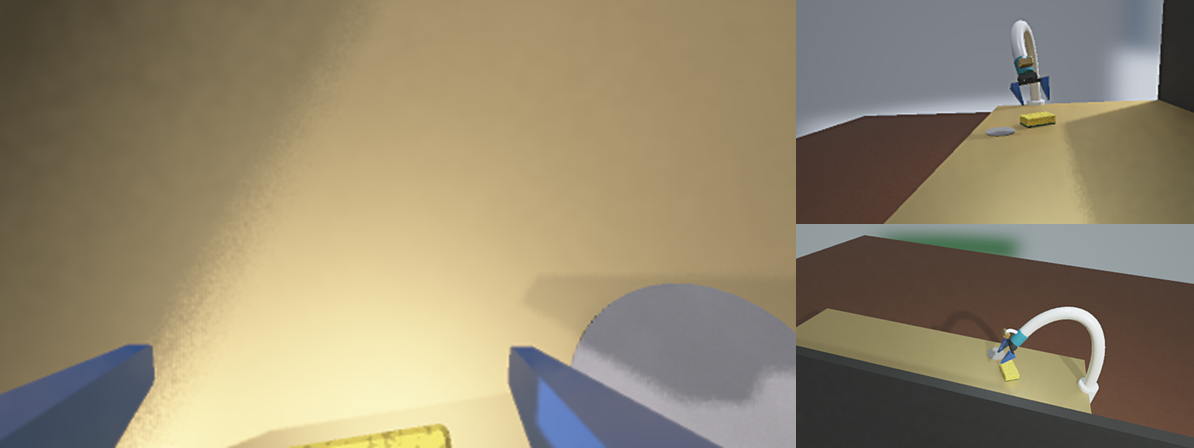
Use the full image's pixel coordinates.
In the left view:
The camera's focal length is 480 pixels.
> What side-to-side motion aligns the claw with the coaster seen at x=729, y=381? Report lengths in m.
right: 0.141
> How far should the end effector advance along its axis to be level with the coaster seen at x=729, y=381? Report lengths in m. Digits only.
0.058
